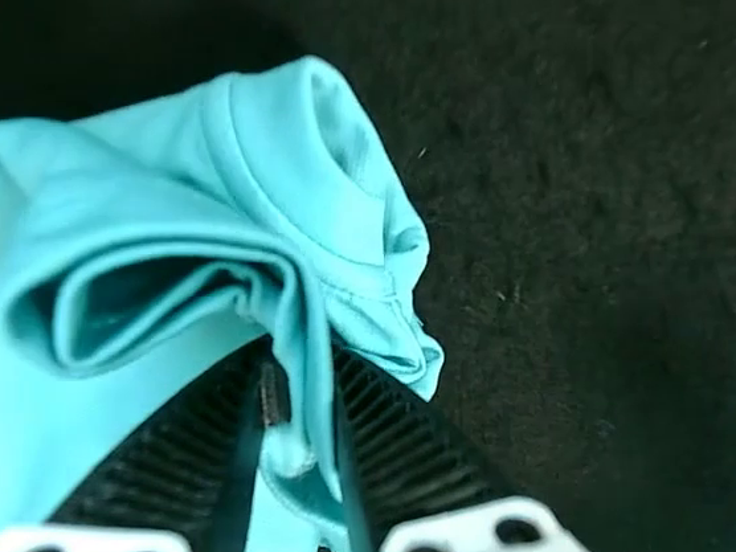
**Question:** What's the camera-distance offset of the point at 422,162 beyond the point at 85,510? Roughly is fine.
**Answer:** roughly 9 centimeters

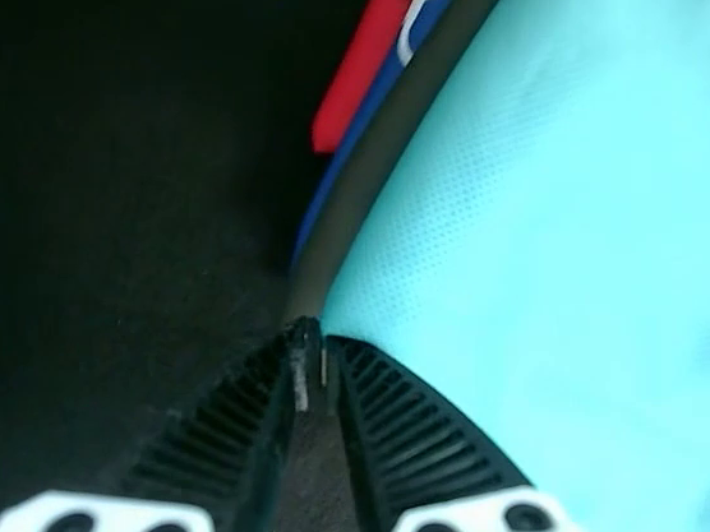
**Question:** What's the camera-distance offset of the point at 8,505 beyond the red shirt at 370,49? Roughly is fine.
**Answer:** roughly 3 centimeters

